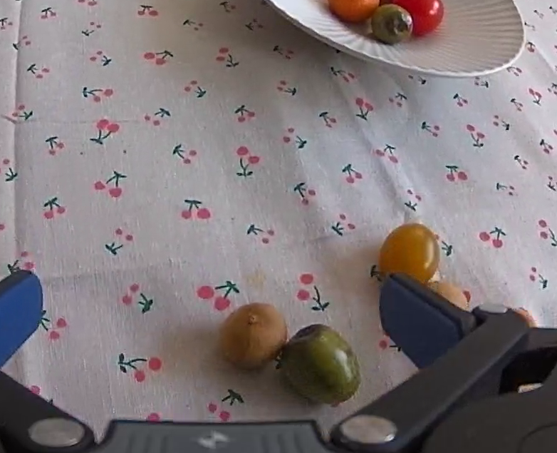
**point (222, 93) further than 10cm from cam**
Yes.

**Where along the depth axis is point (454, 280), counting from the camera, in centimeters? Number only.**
26.0

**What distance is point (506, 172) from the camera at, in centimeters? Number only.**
30.8

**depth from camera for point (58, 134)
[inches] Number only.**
10.2

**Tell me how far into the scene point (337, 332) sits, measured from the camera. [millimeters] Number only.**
215

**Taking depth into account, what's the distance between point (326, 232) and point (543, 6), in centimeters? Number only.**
37.5

